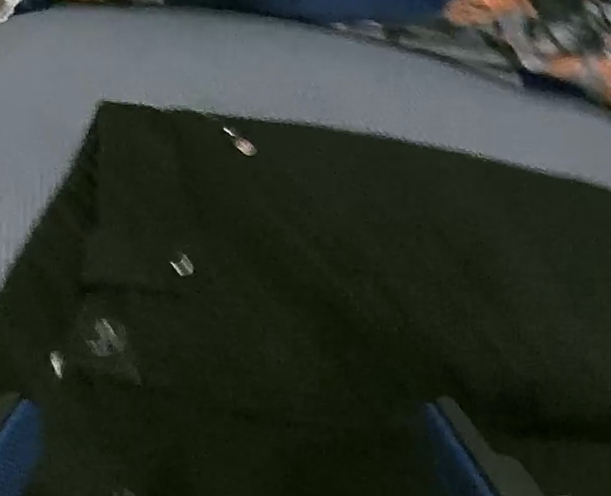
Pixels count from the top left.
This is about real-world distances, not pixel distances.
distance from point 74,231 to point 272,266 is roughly 4 in
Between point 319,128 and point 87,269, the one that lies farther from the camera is point 319,128.
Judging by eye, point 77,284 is 9 in from the camera.
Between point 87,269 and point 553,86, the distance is 16 in.
